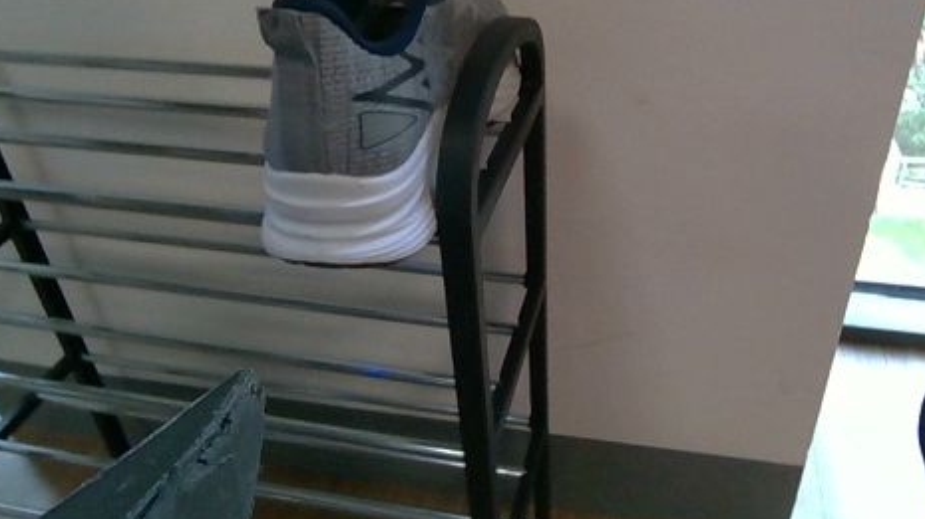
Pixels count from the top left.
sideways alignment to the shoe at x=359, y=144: 0.078 m to the left
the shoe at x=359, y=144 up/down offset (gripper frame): 0.068 m down
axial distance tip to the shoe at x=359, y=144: 0.225 m
